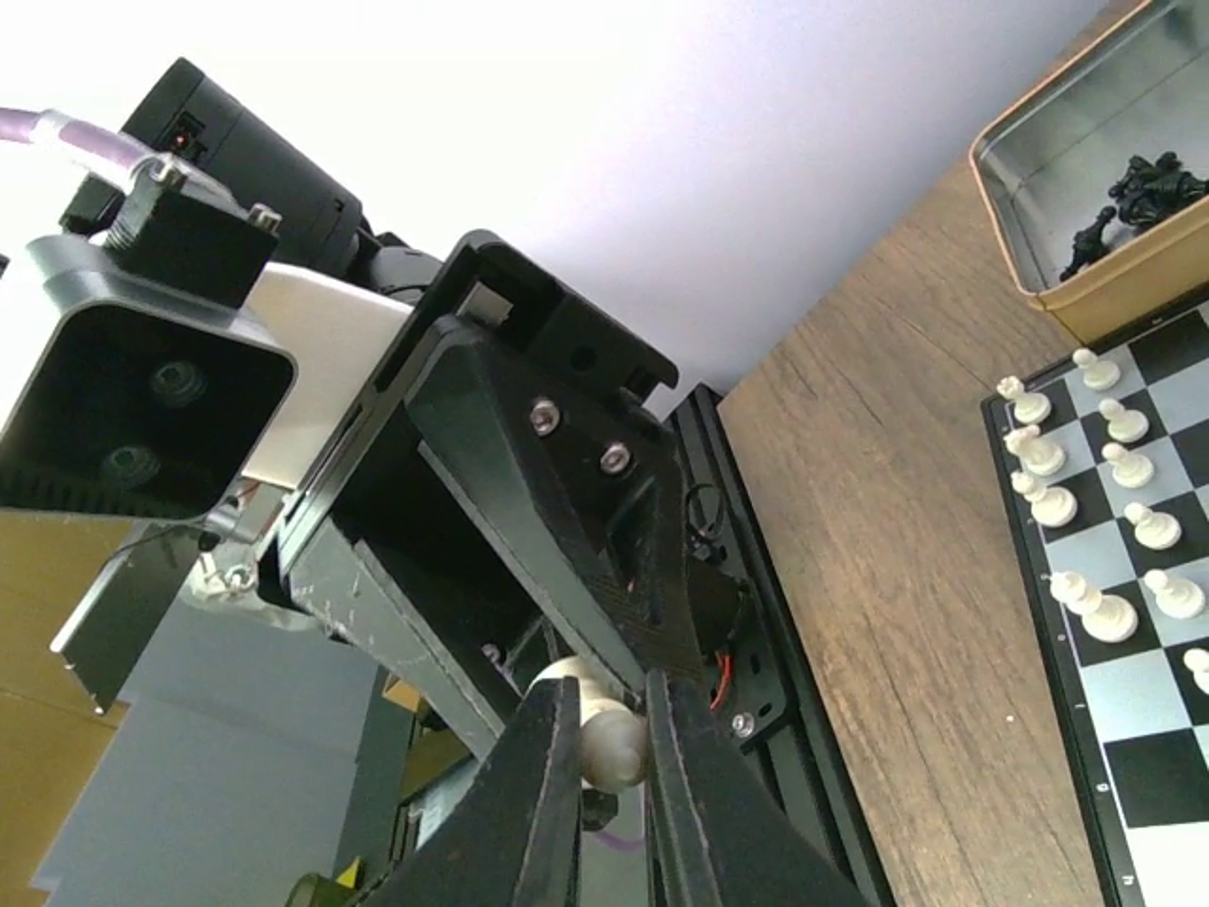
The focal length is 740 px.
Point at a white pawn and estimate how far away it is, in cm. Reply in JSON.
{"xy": [1102, 373], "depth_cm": 36.6}
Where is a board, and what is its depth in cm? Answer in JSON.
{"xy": [1130, 707], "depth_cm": 28.7}
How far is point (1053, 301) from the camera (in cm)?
37.6
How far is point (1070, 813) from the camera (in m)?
0.301
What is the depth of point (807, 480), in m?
0.549
